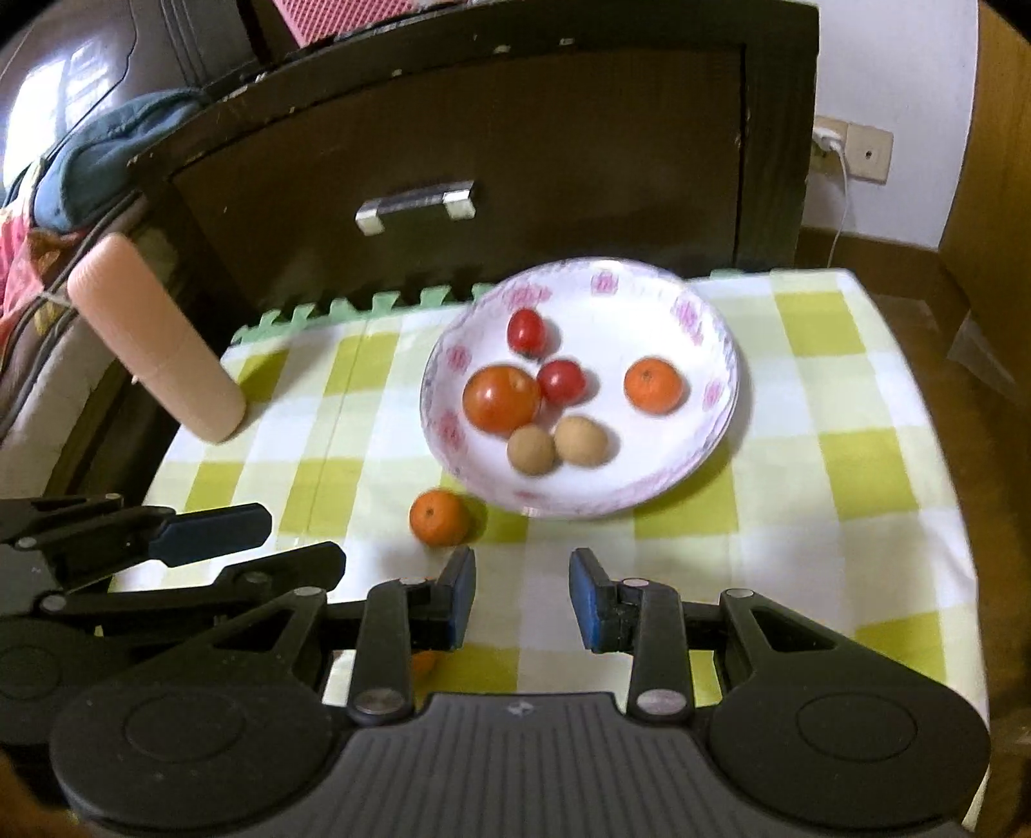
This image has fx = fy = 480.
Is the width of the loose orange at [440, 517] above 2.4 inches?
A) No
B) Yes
A)

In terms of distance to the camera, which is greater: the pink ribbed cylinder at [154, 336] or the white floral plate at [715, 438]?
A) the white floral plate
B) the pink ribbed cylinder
B)

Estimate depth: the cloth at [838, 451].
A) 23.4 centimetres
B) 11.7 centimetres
A)

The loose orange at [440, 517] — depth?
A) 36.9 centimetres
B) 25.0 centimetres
B)

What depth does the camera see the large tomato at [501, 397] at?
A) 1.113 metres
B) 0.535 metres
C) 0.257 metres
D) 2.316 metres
C)

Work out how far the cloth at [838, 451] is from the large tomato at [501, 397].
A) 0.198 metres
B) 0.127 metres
A)

